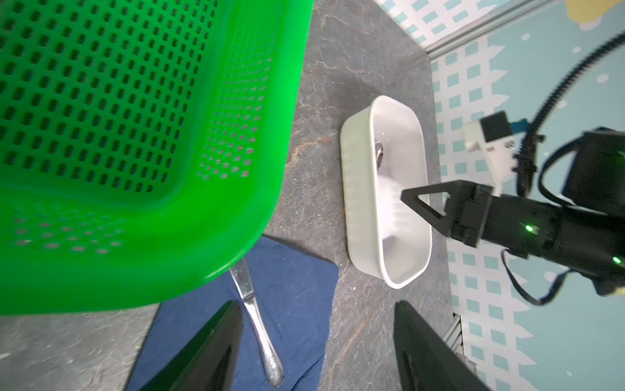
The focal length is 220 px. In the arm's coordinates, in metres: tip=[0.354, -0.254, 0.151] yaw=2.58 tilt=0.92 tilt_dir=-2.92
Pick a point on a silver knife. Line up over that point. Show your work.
Silver knife: at (239, 270)
Where the gripper would land: (209, 267)
Error right in the image ~ 0.029 m
Error up in the image ~ -0.007 m
Image right, in the arm's axes = (cos(yaw), sin(yaw)) = (cos(2.58), sin(2.58)) = (-0.846, 0.533)
Image up, in the arm's axes = (-sin(yaw), cos(yaw)) = (-0.533, -0.846)
Move = error right * image right + error up * image up = 0.029 * (-0.846, 0.533) + (-0.007) * (-0.533, -0.846) = (-0.021, 0.021) m
New position = tip + move = (0.354, -0.254) + (-0.021, 0.021) = (0.333, -0.233) m
Distance to move = sqrt((-0.021)**2 + 0.021**2) = 0.030 m
Lined up already (within 0.02 m)? 0.030 >= 0.02, so no
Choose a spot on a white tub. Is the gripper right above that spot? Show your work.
White tub: at (394, 258)
Where the gripper would land: (209, 267)
Error right in the image ~ 0.297 m
Error up in the image ~ -0.023 m, after correcting for the viewing angle (in raw pixels, the point is above the landing spot)
Image right, in the arm's axes = (cos(yaw), sin(yaw)) = (cos(2.58), sin(2.58)) = (-0.846, 0.533)
Image up, in the arm's axes = (-sin(yaw), cos(yaw)) = (-0.533, -0.846)
Move = error right * image right + error up * image up = 0.297 * (-0.846, 0.533) + (-0.023) * (-0.533, -0.846) = (-0.239, 0.178) m
New position = tip + move = (0.354, -0.254) + (-0.239, 0.178) = (0.115, -0.076) m
Distance to move = sqrt((-0.239)**2 + 0.178**2) = 0.298 m
Lined up (within 0.02 m)? 0.298 >= 0.02, so no
